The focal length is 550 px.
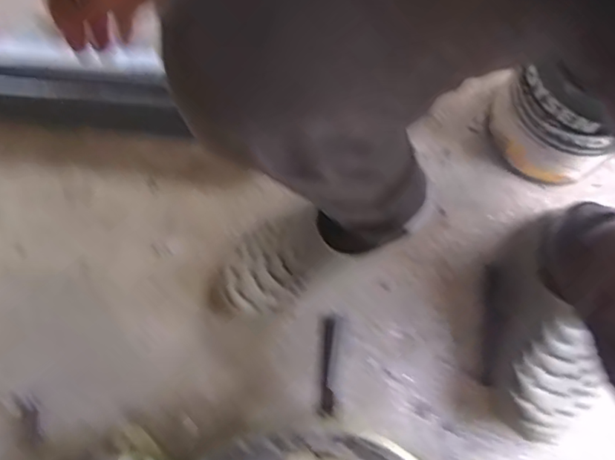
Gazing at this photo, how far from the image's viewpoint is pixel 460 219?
29.08 inches

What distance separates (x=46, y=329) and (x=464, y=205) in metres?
0.549

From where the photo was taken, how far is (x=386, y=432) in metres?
0.650

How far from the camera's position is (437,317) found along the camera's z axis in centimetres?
69.4

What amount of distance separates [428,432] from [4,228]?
0.596 m

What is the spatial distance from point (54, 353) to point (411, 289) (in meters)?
0.440

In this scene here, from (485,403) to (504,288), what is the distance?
0.148 meters

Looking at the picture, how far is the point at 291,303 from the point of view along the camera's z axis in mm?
662

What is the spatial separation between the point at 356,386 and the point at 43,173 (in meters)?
0.497

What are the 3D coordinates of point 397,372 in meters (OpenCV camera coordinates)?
(0.109, 0.174, 0.676)

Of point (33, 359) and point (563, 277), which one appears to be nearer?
point (563, 277)

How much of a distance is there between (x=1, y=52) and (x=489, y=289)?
697 millimetres

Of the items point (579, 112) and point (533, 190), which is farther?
point (533, 190)

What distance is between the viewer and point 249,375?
65.0 cm

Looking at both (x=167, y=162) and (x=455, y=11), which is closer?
(x=455, y=11)

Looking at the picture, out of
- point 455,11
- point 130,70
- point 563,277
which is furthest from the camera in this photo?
point 130,70

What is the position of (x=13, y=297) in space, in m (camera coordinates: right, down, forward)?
(-0.369, 0.085, 0.696)

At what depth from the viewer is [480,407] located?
63.7 cm

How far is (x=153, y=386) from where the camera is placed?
651 mm

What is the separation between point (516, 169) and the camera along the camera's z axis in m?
0.737

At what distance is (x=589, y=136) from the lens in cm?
60.6

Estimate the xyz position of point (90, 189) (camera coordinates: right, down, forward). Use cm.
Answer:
(-28.7, -5.4, 73.4)

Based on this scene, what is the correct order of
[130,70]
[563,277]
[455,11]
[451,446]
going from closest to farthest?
[455,11], [563,277], [451,446], [130,70]
